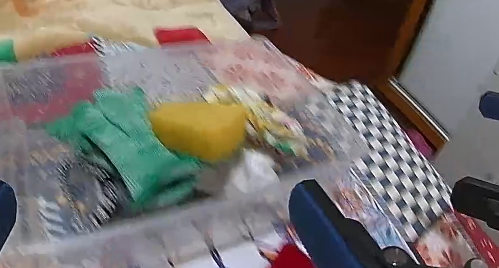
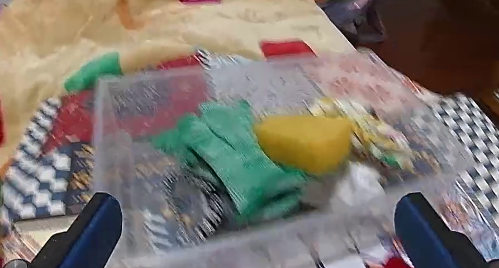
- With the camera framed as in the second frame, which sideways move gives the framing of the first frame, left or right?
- right
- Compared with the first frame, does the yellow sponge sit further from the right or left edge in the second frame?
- left
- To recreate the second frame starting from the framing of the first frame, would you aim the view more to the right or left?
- left
